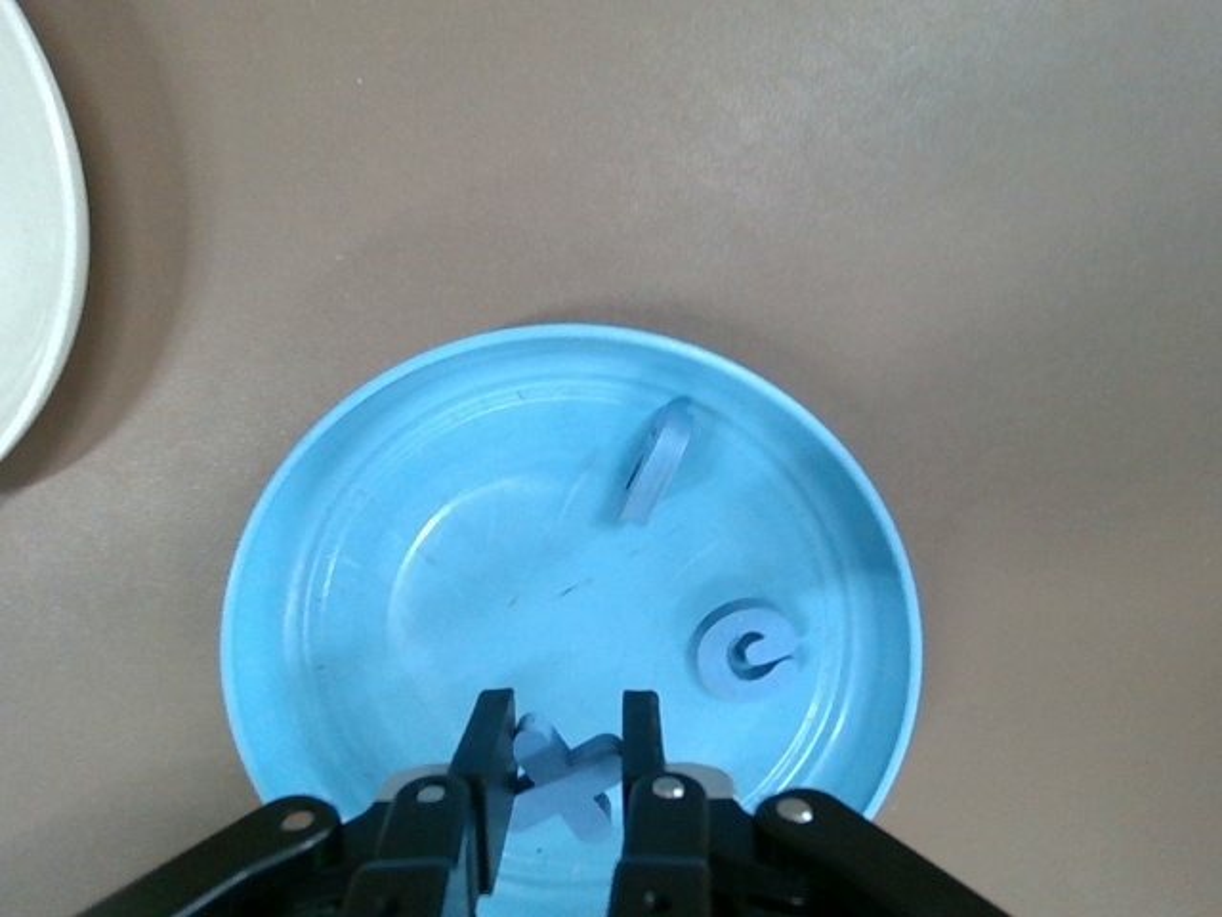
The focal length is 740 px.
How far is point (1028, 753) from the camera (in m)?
0.245
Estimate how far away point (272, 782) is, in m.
0.215
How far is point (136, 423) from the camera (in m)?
0.222
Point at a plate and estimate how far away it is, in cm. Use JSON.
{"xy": [440, 549], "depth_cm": 22.3}
